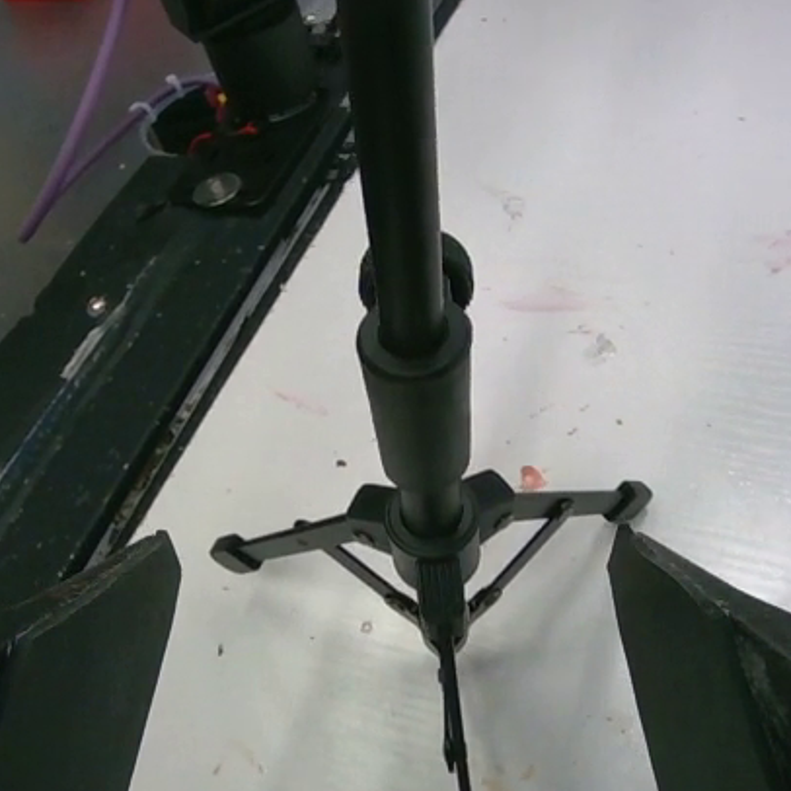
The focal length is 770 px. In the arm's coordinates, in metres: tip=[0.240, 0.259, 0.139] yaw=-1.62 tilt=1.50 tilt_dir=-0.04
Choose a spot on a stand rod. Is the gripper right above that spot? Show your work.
Stand rod: at (384, 16)
Spot straight below the gripper: (473, 738)
Offset right in the picture ≈ 0.019 m (measured in the arm's xy plane; from this camera angle, the point appears left of the landing spot)
Offset up in the picture ≈ 0.016 m
Picture right, in the arm's axes = (cos(yaw), sin(yaw)) = (cos(-1.62), sin(-1.62)) = (-0.049, -0.999)
Picture up, in the arm's axes = (-sin(yaw), cos(yaw)) = (0.999, -0.049)
Move = offset right × picture right + offset up × picture up = 0.019 × (-0.049, -0.999) + 0.016 × (0.999, -0.049) = (0.015, -0.020) m
New position = tip + move = (0.240, 0.259) + (0.015, -0.020) = (0.255, 0.239) m
Distance to move = √(0.015² + (-0.020)²) = 0.025 m
Lined up (within 0.02 m)? 0.025 ≥ 0.02, so no
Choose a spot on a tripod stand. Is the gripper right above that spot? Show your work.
Tripod stand: at (437, 519)
Spot straight below the gripper: (473, 738)
Offset right in the picture ≈ 0.006 m (measured in the arm's xy plane; from this camera angle, the point appears left of the landing spot)
Offset up in the picture ≈ 0.019 m
Picture right, in the arm's axes = (cos(yaw), sin(yaw)) = (cos(-1.62), sin(-1.62)) = (-0.049, -0.999)
Picture up, in the arm's axes = (-sin(yaw), cos(yaw)) = (0.999, -0.049)
Move = offset right × picture right + offset up × picture up = 0.006 × (-0.049, -0.999) + 0.019 × (0.999, -0.049) = (0.019, -0.007) m
New position = tip + move = (0.240, 0.259) + (0.019, -0.007) = (0.259, 0.252) m
Distance to move = √(0.019² + (-0.007)²) = 0.02025 m
Lined up (within 0.02 m)? 0.02025 ≥ 0.02, so no
